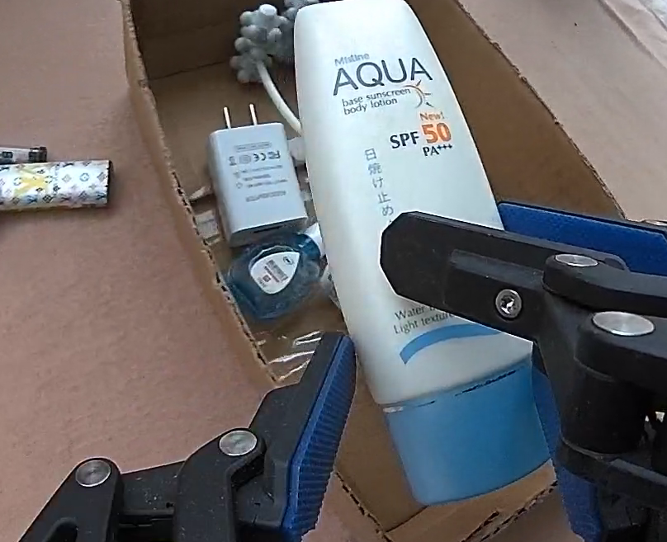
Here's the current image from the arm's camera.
Operator: What's the camera's distance to the surface at x=540, y=59 in mm? Format: JSON
Robot: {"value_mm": 343}
Operator: Could you figure out which of the surface at x=332, y=419 and the surface at x=260, y=15 is farther away? Format: JSON
Robot: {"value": "surface at x=260, y=15"}
Operator: Which lies at a shorter distance from the camera: the surface at x=567, y=101 or the surface at x=578, y=176? Format: JSON
Robot: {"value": "surface at x=578, y=176"}
